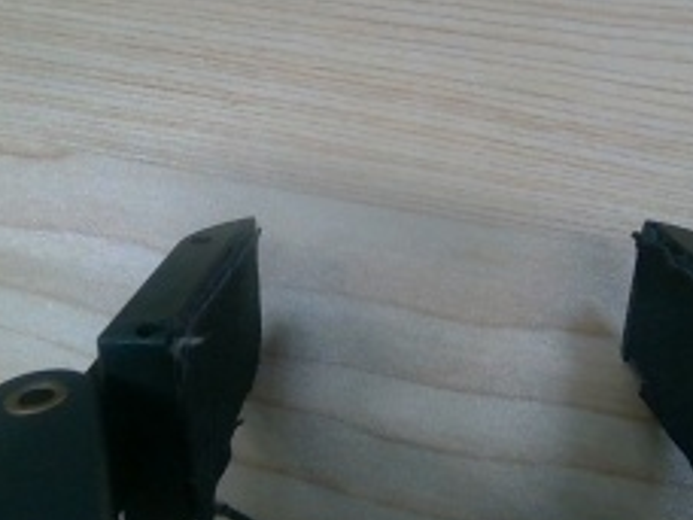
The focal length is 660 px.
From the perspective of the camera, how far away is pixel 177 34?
152mm

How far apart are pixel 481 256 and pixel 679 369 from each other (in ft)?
0.14

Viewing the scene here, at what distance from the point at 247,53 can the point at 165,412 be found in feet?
0.33

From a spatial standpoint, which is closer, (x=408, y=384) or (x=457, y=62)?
(x=408, y=384)

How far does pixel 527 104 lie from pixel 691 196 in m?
0.04

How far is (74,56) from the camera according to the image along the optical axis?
14.9 cm

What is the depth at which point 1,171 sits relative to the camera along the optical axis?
130 mm

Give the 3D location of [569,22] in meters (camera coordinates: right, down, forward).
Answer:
(0.053, -0.056, 0.151)

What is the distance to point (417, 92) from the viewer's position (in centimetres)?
14.1

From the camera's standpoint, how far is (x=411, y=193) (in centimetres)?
12.6

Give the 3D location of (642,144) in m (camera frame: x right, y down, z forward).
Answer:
(0.061, -0.024, 0.132)

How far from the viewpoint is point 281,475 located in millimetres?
94

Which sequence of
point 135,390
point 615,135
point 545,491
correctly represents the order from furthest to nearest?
point 615,135
point 545,491
point 135,390

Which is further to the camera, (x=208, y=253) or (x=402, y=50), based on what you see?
(x=402, y=50)

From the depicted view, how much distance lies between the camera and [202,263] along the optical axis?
8.6 centimetres

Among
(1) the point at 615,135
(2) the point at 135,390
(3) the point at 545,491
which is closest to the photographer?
(2) the point at 135,390

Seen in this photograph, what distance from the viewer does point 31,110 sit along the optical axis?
0.14 metres

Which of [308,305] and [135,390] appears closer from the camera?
[135,390]

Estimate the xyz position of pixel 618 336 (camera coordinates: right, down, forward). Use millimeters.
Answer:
(48, 14, 116)

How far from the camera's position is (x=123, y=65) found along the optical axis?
0.481 ft

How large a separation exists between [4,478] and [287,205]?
0.08 m
